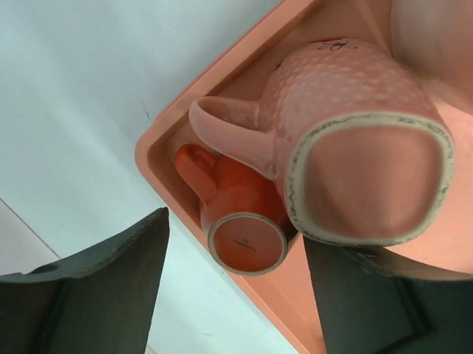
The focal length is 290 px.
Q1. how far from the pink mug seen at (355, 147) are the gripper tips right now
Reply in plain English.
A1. Measured at the fingertips, my distance to the pink mug seen at (355, 147) is 86 millimeters.

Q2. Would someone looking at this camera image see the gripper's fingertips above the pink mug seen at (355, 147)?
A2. No.

